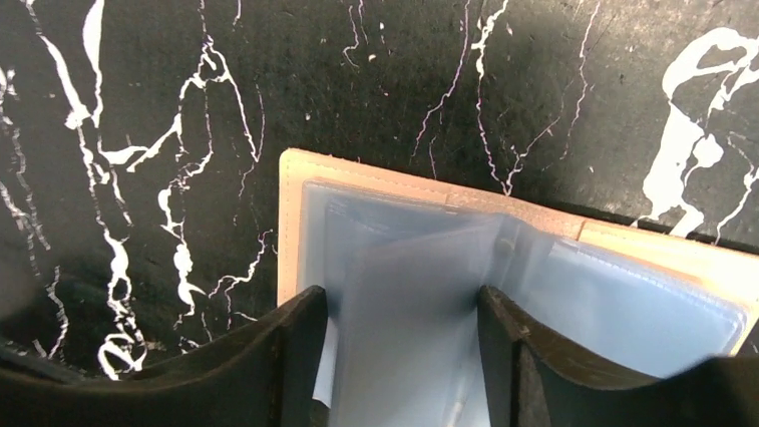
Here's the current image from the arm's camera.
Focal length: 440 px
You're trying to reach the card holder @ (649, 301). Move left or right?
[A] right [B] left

A

